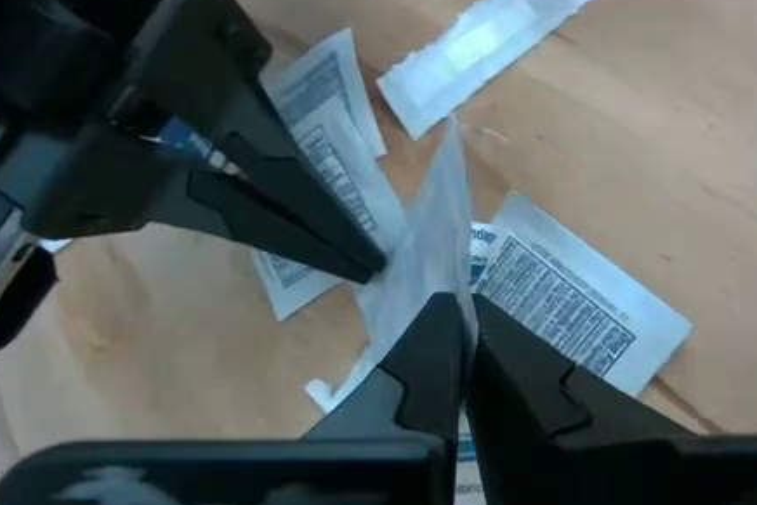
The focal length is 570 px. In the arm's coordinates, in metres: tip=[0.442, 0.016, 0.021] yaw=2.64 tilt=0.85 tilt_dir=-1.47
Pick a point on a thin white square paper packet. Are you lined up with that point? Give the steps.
Thin white square paper packet: at (424, 249)
Where the gripper would land if it went straight down: (522, 339)
Offset right in the picture ≈ -0.022 m
Offset up in the picture ≈ 0.023 m
Picture right, in the arm's axes = (cos(yaw), sin(yaw)) = (cos(2.64), sin(2.64)) = (-0.877, 0.481)
Picture up, in the arm's axes = (-sin(yaw), cos(yaw)) = (-0.481, -0.877)
Move = offset right * picture right + offset up * picture up = -0.022 * (-0.877, 0.481) + 0.023 * (-0.481, -0.877) = (0.008, -0.031) m
Goal = tip + move = (0.442, 0.016) + (0.008, -0.031) = (0.450, -0.015) m
Length of the move = sqrt(0.008^2 + (-0.031)^2) = 0.032 m
Lined up (within 0.02 m)? 0.032 >= 0.02, so no
